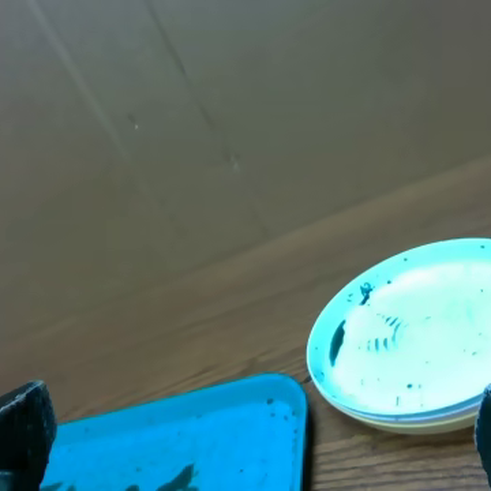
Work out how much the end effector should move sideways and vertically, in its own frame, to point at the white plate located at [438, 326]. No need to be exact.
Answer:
You'd move 0.13 meters right and 0.12 meters down.
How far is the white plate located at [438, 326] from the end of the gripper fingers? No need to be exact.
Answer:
The gap is 0.27 meters.
